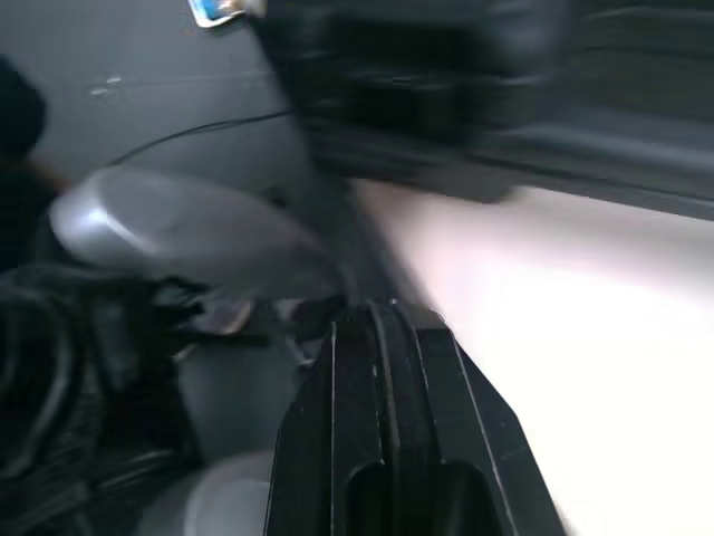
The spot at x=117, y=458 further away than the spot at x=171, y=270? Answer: No
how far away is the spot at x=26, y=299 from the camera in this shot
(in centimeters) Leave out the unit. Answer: 21.8
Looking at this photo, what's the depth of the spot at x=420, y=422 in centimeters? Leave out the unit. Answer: 6.2
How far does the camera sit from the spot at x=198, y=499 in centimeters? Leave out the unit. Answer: 22.2
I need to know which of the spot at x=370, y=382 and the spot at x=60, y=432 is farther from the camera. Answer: spot at x=60, y=432
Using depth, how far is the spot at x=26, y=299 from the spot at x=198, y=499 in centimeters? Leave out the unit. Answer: 13.2
